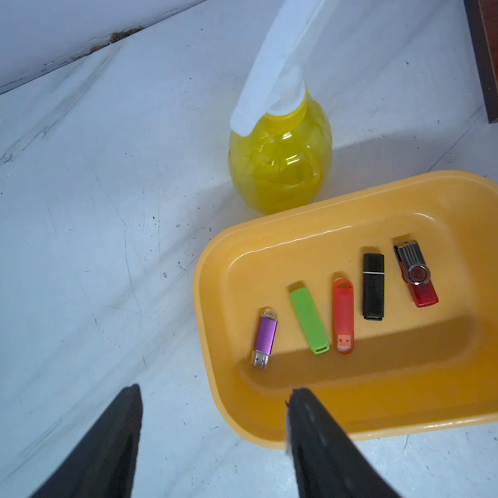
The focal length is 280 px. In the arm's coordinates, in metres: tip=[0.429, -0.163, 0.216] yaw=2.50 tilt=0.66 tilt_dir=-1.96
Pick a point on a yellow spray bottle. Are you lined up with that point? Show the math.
Yellow spray bottle: at (279, 163)
Spot straight below the gripper: (257, 332)
Offset right in the picture ~ 0.026 m
Offset up in the picture ~ 0.123 m
Picture right, in the arm's axes = (cos(yaw), sin(yaw)) = (cos(2.50), sin(2.50)) = (-0.801, 0.598)
Picture up, in the arm's axes = (-sin(yaw), cos(yaw)) = (-0.598, -0.801)
Move = offset right * picture right + offset up * picture up = 0.026 * (-0.801, 0.598) + 0.123 * (-0.598, -0.801) = (-0.094, -0.083) m
Goal = tip + move = (0.429, -0.163) + (-0.094, -0.083) = (0.335, -0.246) m
Distance to move = sqrt((-0.094)**2 + (-0.083)**2) = 0.125 m
Lined up (within 0.02 m)? 0.125 >= 0.02, so no
